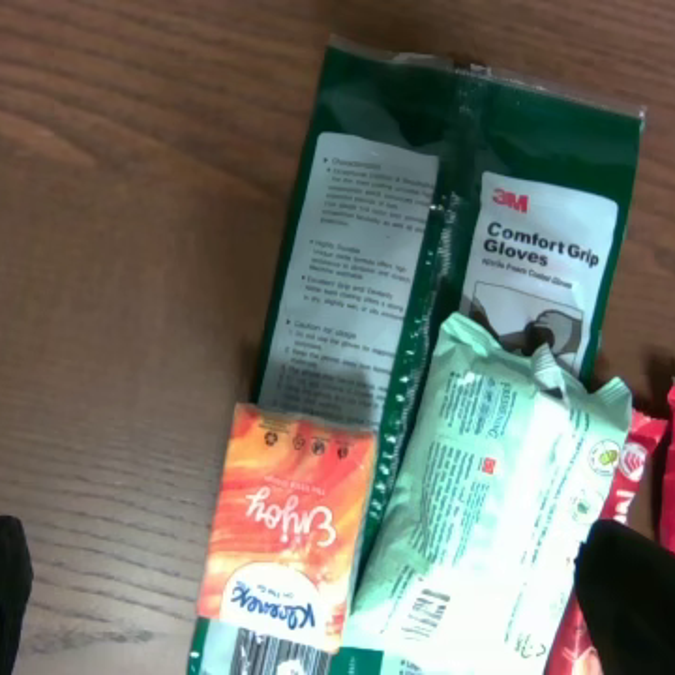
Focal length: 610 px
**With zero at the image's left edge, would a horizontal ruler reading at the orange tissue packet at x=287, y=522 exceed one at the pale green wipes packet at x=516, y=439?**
no

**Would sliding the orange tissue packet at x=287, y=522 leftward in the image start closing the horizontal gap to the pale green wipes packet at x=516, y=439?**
no

